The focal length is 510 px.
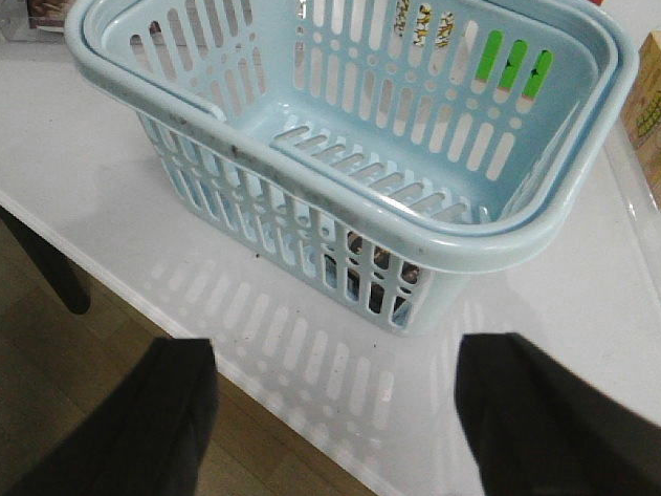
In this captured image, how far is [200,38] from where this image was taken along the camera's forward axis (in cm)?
41.9

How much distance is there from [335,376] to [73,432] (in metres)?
0.316

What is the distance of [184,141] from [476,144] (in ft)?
0.847

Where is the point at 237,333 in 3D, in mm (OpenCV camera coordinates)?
(-72, 66, 401)

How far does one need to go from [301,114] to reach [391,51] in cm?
12.9

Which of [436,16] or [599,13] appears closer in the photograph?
[599,13]

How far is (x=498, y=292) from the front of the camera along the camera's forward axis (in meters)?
0.428

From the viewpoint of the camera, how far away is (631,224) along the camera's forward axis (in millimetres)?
471

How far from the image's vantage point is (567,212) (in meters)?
0.251

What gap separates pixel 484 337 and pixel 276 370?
0.299 metres

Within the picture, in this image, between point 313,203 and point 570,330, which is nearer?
point 313,203

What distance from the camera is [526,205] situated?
250mm

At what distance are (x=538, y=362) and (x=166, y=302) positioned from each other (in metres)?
0.362

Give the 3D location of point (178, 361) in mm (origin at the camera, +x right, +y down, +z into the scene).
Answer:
(-28, 21, 97)

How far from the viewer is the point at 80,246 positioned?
439 millimetres

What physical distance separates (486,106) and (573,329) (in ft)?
0.619

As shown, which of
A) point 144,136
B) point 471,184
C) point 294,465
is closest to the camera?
point 471,184

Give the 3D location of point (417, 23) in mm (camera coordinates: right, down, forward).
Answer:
(67, -173, 397)

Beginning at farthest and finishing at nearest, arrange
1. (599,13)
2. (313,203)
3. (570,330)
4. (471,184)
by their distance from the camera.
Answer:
(471,184) > (570,330) > (599,13) > (313,203)

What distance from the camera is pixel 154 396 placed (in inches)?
3.45

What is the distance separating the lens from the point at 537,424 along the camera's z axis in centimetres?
8.2

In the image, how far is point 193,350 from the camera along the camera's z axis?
10.1 centimetres

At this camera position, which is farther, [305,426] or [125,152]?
[125,152]
